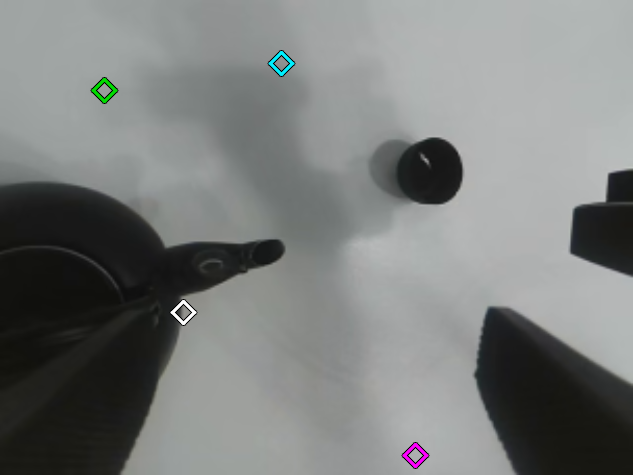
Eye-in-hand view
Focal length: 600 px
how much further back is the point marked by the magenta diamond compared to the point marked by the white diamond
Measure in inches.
1.9in.
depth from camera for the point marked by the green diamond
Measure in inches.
Estimated at 11.4in.
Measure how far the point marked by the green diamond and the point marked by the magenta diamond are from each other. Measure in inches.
Approximately 10.2in.
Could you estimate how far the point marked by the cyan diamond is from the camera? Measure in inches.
Maybe 12.7in.
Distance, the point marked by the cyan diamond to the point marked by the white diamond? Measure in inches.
Roughly 5.5in.
